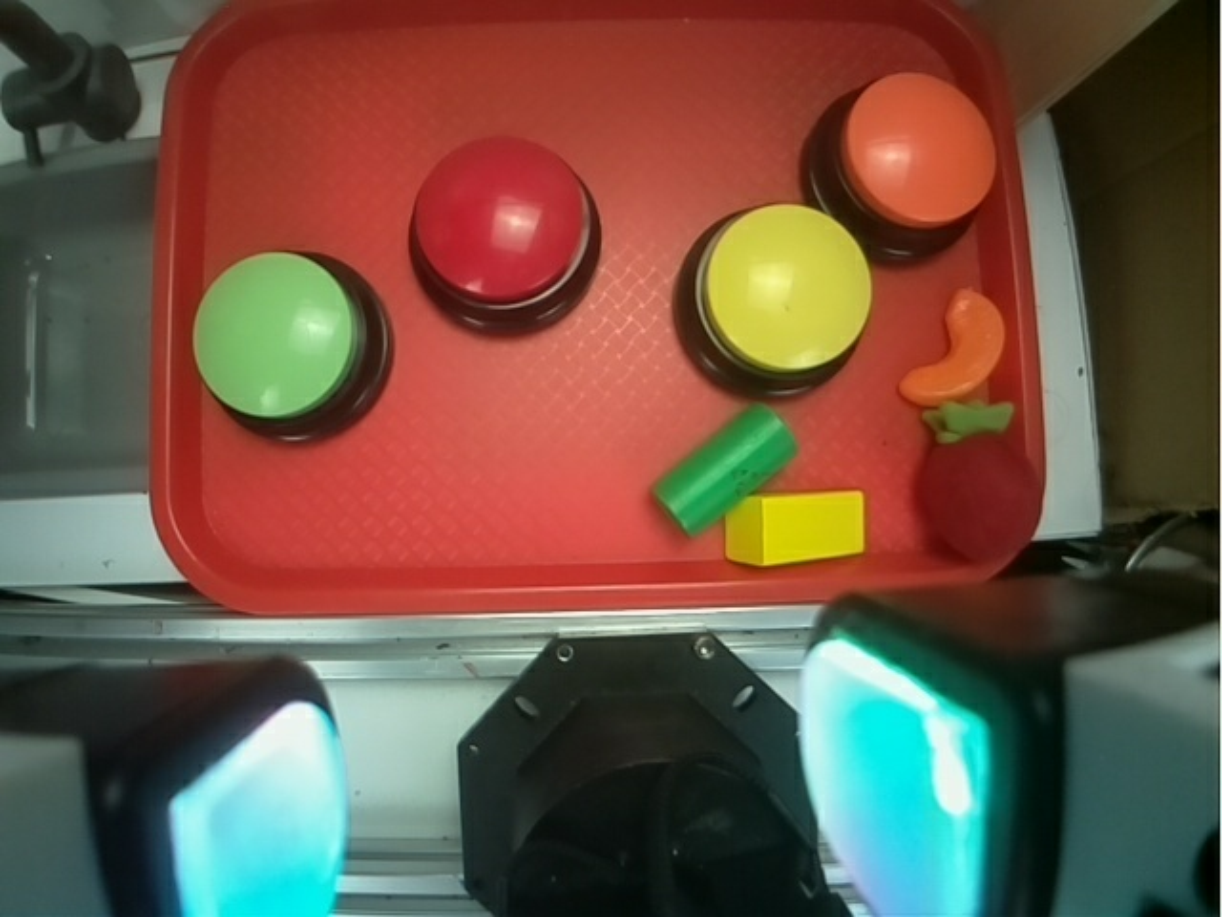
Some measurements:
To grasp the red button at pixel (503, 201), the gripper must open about 7.1 centimeters.
